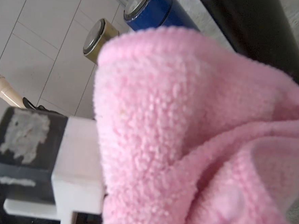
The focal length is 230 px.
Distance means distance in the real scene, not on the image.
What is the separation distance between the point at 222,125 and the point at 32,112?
79 mm

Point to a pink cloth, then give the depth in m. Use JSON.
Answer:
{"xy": [188, 171], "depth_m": 0.058}

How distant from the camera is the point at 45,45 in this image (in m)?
0.778

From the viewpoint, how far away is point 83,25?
0.851 meters

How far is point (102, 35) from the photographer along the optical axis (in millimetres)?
388

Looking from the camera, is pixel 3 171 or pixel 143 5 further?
pixel 143 5

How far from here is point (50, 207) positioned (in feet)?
0.338

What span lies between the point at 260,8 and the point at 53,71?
26.91 inches

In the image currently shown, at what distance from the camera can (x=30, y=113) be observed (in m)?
0.100

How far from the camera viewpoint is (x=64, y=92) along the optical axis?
0.814 meters

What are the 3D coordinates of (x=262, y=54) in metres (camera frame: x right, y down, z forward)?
(0.143, -0.065, 0.307)

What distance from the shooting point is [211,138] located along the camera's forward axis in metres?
0.064

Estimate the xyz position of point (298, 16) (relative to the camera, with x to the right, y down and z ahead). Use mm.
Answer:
(246, -142, 409)

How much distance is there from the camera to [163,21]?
0.324 meters

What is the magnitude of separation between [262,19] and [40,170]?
0.277m

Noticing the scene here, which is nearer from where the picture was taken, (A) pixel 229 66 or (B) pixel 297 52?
(A) pixel 229 66

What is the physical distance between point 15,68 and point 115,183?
2.577ft

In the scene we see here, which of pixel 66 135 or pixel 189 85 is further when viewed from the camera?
pixel 66 135
